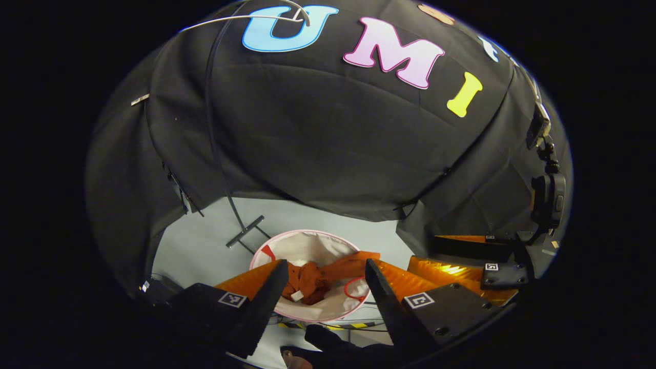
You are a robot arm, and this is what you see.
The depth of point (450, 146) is 62 cm.
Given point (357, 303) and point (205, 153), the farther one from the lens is point (205, 153).
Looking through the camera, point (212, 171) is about 78 cm away.
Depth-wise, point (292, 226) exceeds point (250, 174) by 20 cm.
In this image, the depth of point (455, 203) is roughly 75 cm.
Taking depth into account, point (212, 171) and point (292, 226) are 64 cm apart.
